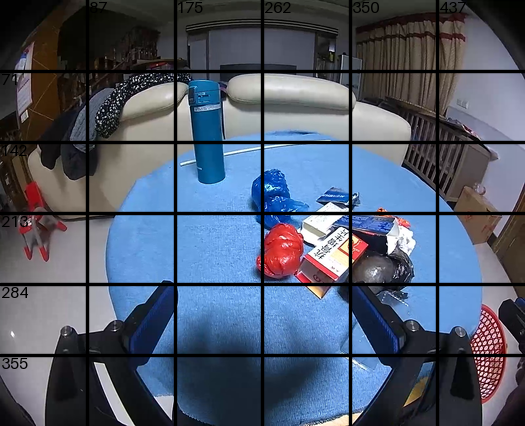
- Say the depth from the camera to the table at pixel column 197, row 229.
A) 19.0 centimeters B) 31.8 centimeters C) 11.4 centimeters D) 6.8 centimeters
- B
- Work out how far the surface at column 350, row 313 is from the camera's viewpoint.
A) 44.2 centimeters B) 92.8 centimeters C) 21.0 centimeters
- C
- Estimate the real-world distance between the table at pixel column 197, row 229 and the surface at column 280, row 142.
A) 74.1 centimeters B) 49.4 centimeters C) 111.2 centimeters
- B
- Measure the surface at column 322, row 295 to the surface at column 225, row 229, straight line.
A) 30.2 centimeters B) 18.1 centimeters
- B
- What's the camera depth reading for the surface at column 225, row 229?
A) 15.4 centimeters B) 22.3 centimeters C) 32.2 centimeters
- C
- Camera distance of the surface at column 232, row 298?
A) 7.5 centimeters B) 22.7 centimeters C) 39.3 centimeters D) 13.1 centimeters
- B
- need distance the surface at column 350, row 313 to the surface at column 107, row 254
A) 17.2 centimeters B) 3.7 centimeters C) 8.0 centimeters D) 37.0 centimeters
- D
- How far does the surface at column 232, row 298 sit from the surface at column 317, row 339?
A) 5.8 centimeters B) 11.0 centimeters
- B
